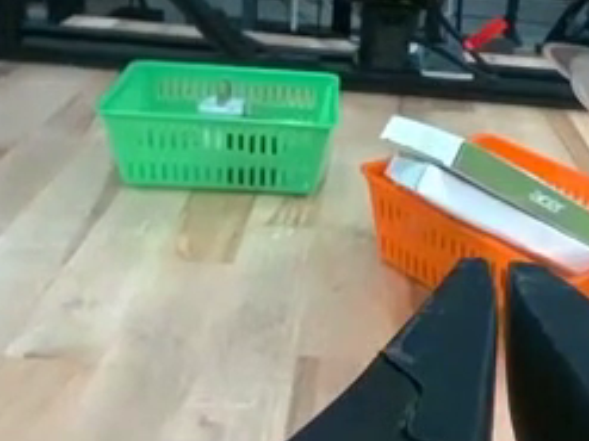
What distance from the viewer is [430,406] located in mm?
65

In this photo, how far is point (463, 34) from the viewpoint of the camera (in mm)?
745

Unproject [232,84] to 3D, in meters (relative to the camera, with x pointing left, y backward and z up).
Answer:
(0.044, -0.593, 0.102)

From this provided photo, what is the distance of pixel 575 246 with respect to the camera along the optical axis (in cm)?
36.7

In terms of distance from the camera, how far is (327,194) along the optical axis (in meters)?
0.53

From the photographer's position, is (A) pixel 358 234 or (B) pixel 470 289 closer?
(B) pixel 470 289

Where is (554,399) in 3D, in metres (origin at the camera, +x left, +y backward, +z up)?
(-0.026, -0.076, -0.018)

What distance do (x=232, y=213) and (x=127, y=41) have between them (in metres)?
0.32

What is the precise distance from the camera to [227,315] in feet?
1.33

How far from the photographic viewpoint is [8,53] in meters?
0.73

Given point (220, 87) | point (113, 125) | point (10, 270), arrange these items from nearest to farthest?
point (10, 270) < point (113, 125) < point (220, 87)

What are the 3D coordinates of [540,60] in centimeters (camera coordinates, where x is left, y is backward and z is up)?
(-24.7, -75.1, 16.1)

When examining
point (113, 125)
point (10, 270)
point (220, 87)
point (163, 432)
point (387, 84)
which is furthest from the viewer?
point (387, 84)

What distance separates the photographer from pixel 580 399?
6.7cm

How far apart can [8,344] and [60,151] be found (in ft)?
0.72

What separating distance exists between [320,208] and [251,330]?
135 mm

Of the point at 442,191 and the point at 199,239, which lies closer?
the point at 442,191

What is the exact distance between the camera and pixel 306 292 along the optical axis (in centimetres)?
42.6

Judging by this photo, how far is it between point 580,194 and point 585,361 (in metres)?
0.39

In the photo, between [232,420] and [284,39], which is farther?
[284,39]

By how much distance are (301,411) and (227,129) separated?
21.4 centimetres

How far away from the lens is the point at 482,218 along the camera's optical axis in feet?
1.18

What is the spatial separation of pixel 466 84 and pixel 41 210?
1.256ft
